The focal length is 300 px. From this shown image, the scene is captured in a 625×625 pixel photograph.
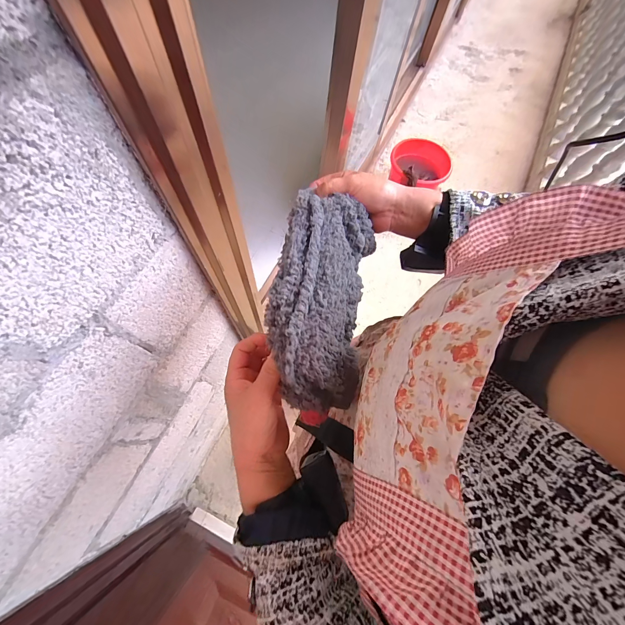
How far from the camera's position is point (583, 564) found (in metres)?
0.108

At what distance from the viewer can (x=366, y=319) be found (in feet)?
5.243

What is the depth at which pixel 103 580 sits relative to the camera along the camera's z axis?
2.096ft

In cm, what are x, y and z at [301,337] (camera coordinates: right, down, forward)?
(-1.0, 2.3, 27.2)

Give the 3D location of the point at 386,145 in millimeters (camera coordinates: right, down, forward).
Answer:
(519, -1176, 2096)

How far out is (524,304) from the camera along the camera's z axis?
162 millimetres

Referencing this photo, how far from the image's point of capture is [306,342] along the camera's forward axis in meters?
0.271

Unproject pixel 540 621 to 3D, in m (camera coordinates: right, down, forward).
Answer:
(0.079, 0.107, 0.103)

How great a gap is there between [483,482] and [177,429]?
781 millimetres

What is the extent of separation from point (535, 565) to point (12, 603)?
716mm

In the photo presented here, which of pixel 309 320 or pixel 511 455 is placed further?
pixel 309 320

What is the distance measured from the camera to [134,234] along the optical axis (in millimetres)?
343

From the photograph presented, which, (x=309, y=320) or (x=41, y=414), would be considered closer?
(x=309, y=320)

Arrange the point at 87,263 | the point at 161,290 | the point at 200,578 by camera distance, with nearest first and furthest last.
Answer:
the point at 87,263 → the point at 161,290 → the point at 200,578

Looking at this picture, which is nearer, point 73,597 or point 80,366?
point 80,366

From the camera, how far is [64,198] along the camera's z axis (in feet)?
0.830

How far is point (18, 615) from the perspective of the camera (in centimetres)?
45.7

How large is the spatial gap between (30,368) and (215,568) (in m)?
0.989

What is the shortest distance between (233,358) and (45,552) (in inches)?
18.92

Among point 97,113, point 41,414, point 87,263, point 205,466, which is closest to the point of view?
point 97,113

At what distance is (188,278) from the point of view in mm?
492

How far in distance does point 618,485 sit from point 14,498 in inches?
21.76
